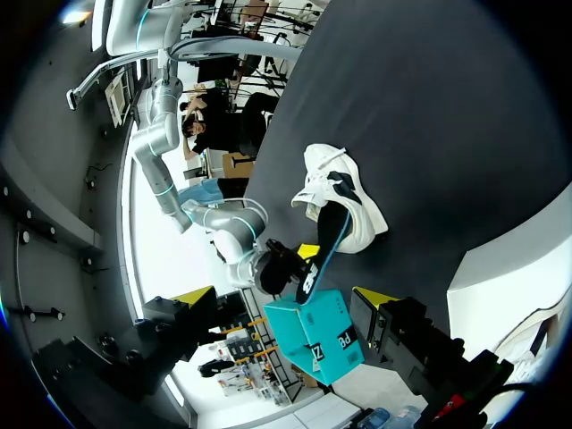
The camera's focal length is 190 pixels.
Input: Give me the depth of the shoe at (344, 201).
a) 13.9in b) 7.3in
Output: a
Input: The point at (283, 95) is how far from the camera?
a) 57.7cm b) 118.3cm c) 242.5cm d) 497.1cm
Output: a
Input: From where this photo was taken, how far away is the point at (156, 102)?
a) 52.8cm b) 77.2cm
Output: a
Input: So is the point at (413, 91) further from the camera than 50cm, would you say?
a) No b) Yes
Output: a
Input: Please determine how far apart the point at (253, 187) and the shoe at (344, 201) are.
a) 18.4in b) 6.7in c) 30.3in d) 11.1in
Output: c
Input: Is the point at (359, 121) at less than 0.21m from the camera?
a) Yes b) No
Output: b
